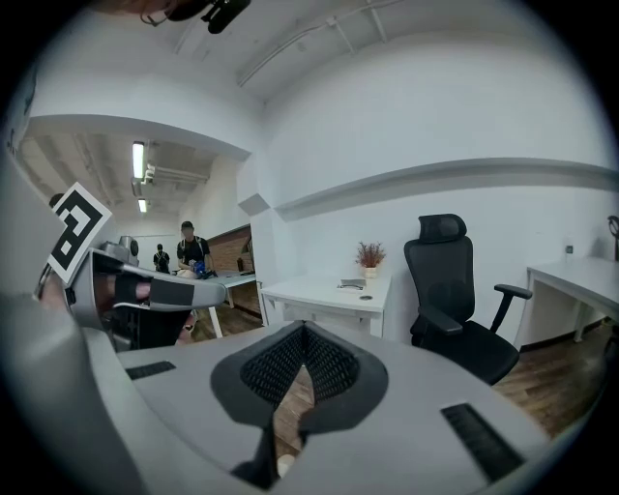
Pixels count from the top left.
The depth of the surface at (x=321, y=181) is 114.9 centimeters.
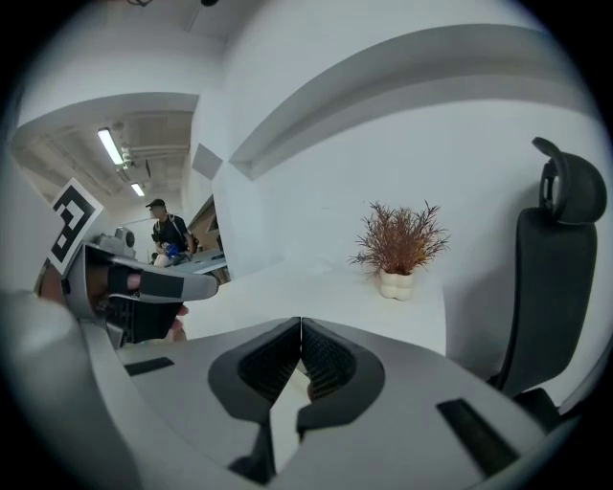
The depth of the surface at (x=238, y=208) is 89.8 centimeters.
